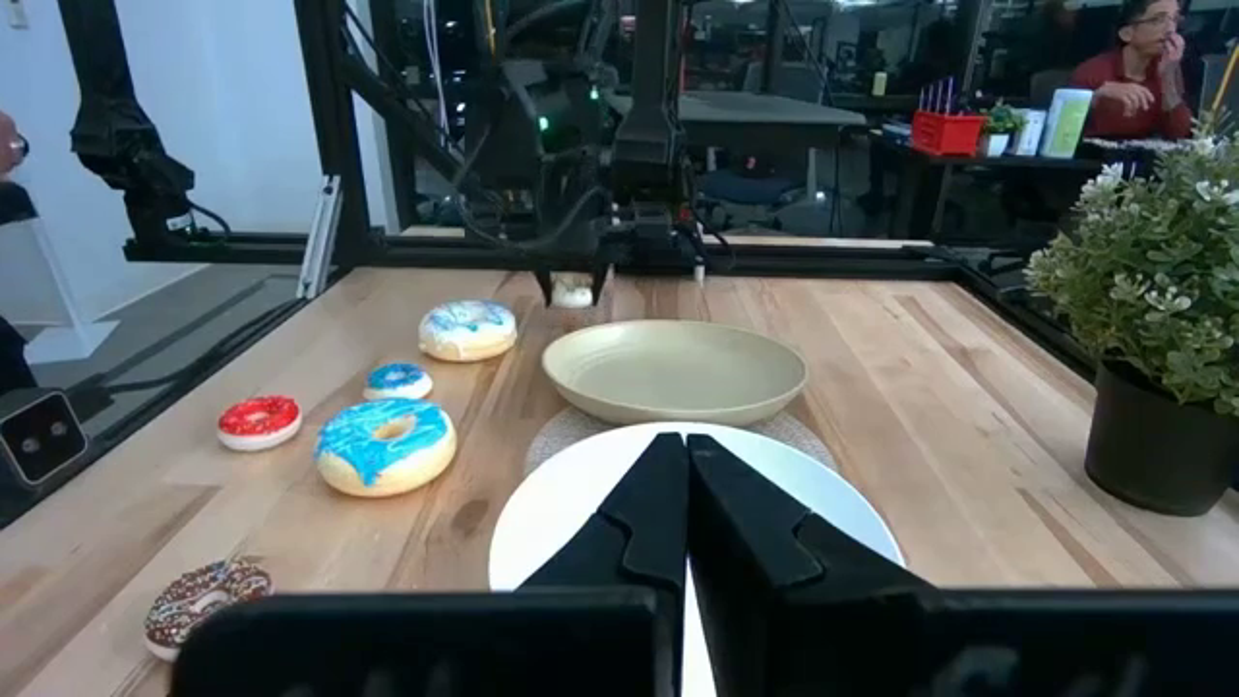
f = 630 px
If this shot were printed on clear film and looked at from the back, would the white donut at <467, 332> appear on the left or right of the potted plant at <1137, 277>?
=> Right.
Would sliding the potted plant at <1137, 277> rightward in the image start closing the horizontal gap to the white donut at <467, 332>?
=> No.
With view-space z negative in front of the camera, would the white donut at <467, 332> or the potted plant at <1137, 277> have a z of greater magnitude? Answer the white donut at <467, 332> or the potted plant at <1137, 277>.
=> The white donut.
